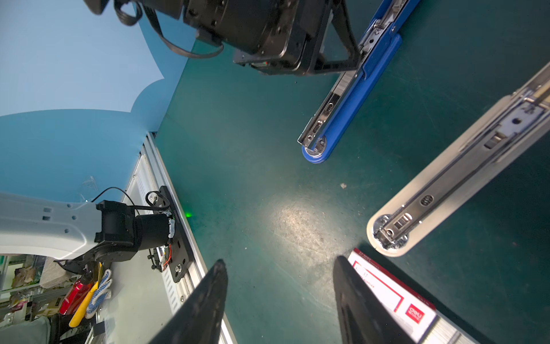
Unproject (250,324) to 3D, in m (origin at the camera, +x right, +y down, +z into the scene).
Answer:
(-0.035, 0.213, 0.263)

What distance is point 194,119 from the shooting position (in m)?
0.434

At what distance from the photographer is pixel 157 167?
52.0 centimetres

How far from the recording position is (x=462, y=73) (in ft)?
0.545

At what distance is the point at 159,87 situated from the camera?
21.62 inches

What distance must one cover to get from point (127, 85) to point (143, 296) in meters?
0.494

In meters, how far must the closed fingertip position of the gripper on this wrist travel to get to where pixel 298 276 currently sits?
0.162

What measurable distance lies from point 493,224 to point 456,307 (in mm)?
66

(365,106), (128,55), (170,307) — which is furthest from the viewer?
(128,55)

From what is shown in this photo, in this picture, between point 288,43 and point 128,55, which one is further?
point 128,55

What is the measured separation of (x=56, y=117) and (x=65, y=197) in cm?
24.4

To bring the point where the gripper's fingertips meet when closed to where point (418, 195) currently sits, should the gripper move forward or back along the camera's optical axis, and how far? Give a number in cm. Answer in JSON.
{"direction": "forward", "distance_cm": 5.8}

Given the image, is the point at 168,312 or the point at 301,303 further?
the point at 168,312

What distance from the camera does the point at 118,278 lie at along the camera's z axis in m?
0.570

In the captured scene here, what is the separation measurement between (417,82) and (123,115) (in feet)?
2.179

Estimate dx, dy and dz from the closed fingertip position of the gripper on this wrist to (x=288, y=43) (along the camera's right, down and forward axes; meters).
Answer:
(0.009, -0.123, 0.037)

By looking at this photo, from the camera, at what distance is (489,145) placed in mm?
134

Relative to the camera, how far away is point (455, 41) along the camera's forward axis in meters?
0.172

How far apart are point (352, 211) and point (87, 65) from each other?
24.40 inches

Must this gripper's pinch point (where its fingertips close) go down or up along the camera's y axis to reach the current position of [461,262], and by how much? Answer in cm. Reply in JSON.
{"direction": "down", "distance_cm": 2.6}

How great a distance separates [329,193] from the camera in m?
0.223

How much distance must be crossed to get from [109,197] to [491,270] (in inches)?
34.15

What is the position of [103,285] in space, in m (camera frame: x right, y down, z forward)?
(-0.514, 0.357, 0.574)

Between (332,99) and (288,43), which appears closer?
(288,43)

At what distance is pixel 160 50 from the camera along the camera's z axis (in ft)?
1.643

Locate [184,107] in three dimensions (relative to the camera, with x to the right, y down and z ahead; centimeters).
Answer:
(-22.6, -11.8, 47.5)

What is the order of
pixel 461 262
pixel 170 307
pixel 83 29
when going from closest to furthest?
pixel 461 262, pixel 170 307, pixel 83 29
